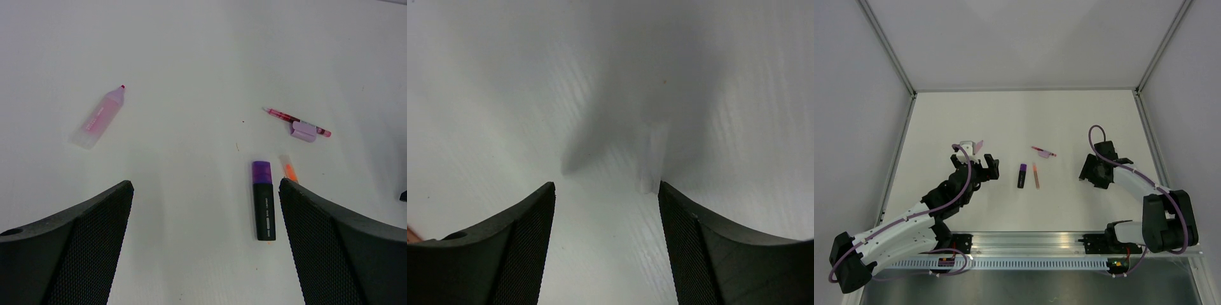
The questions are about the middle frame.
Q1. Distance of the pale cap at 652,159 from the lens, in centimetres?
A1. 14 cm

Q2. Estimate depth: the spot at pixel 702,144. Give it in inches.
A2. 5 in

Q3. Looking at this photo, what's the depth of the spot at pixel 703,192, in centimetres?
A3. 15 cm

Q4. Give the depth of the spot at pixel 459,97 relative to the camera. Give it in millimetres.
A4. 146 mm

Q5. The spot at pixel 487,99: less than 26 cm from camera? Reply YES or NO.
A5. YES

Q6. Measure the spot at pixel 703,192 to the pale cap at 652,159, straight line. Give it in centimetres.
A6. 4 cm

